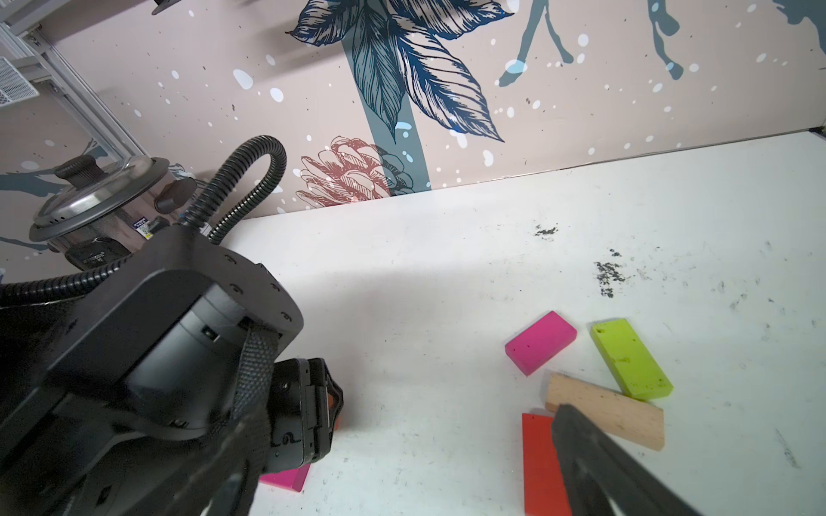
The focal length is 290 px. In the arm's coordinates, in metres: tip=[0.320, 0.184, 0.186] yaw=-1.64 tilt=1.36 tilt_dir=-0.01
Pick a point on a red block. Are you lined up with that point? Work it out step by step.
Red block: at (544, 464)
Going straight down, the gripper lands: below the image
Offset right in the image: about 0.051 m
Offset up in the image: about 0.031 m
Image right, in the arm's axes = (cos(yaw), sin(yaw)) = (cos(-1.64), sin(-1.64)) = (-0.069, -0.998)
Image up, in the arm's axes = (-sin(yaw), cos(yaw)) = (0.998, -0.069)
Move = offset right * image right + offset up * image up = 0.051 * (-0.069, -0.998) + 0.031 * (0.998, -0.069) = (0.027, -0.053) m
Goal = tip + move = (0.320, 0.184) + (0.027, -0.053) = (0.347, 0.131) m
Length of the move = sqrt(0.027^2 + (-0.053)^2) = 0.059 m
Lined up (within 0.02 m)? 0.059 >= 0.02, so no
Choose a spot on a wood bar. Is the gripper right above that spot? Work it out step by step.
Wood bar: at (613, 413)
Going straight down, the gripper lands: below the image
Offset right in the image: about 0.108 m
Offset up in the image: about 0.056 m
Image right, in the arm's axes = (cos(yaw), sin(yaw)) = (cos(-1.64), sin(-1.64)) = (-0.069, -0.998)
Image up, in the arm's axes = (-sin(yaw), cos(yaw)) = (0.998, -0.069)
Move = offset right * image right + offset up * image up = 0.108 * (-0.069, -0.998) + 0.056 * (0.998, -0.069) = (0.048, -0.112) m
Goal = tip + move = (0.320, 0.184) + (0.048, -0.112) = (0.368, 0.072) m
Length of the move = sqrt(0.048^2 + (-0.112)^2) = 0.122 m
Lined up (within 0.02 m)? 0.122 >= 0.02, so no
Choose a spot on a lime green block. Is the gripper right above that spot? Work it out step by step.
Lime green block: at (629, 358)
Going straight down, the gripper lands: below the image
Offset right in the image: about 0.139 m
Offset up in the image: about 0.093 m
Image right, in the arm's axes = (cos(yaw), sin(yaw)) = (cos(-1.64), sin(-1.64)) = (-0.069, -0.998)
Image up, in the arm's axes = (-sin(yaw), cos(yaw)) = (0.998, -0.069)
Move = offset right * image right + offset up * image up = 0.139 * (-0.069, -0.998) + 0.093 * (0.998, -0.069) = (0.083, -0.145) m
Goal = tip + move = (0.320, 0.184) + (0.083, -0.145) = (0.403, 0.039) m
Length of the move = sqrt(0.083^2 + (-0.145)^2) = 0.167 m
Lined up (within 0.02 m)? 0.167 >= 0.02, so no
